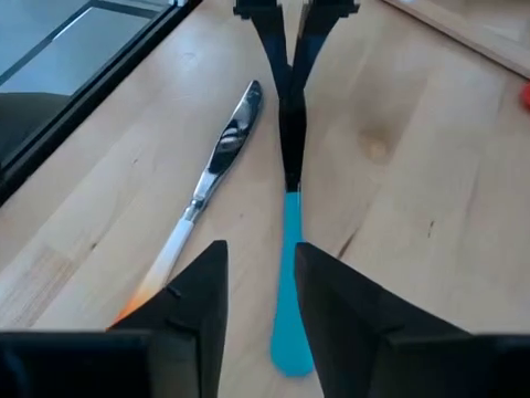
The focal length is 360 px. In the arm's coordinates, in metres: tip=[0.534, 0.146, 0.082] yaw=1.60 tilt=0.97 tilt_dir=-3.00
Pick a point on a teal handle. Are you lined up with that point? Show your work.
Teal handle: pixel (290, 352)
Going straight down, the gripper lands at: (282, 333)
Offset right in the image ≈ 0.004 m
Offset up in the image ≈ -0.009 m
Image right, in the arm's axes = (cos(yaw), sin(yaw)) = (cos(1.60), sin(1.60)) = (-0.029, 1.000)
Image up, in the arm's axes = (-sin(yaw), cos(yaw)) = (-1.000, -0.029)
Move = offset right × image right + offset up × image up = 0.004 × (-0.029, 1.000) + (-0.009) × (-1.000, -0.029) = (0.009, 0.004) m
Goal = tip + move = (0.534, 0.146) + (0.009, 0.004) = (0.543, 0.150) m
Length of the move = √(0.009² + 0.004²) = 0.010 m
Lined up (within 0.02 m)? 0.010 < 0.02, so yes
